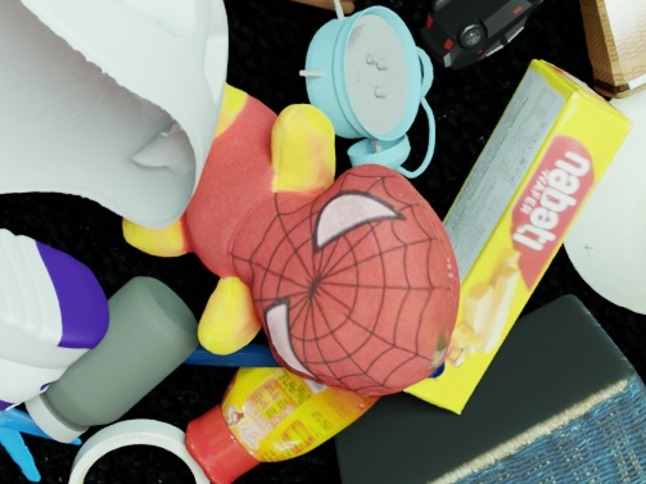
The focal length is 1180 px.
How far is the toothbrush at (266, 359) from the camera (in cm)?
71.0
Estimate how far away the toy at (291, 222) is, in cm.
64.9
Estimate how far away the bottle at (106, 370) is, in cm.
73.1
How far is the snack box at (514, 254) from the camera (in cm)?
70.4
